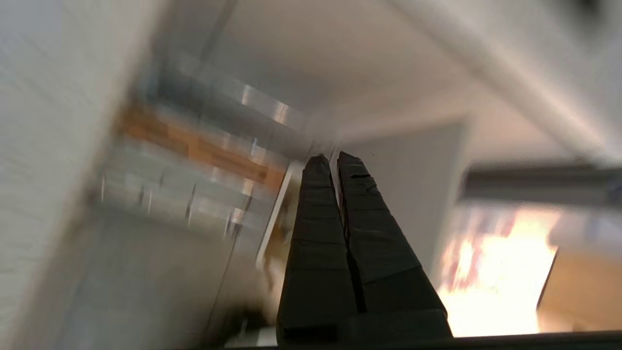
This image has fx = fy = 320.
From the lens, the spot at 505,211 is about 765mm away.
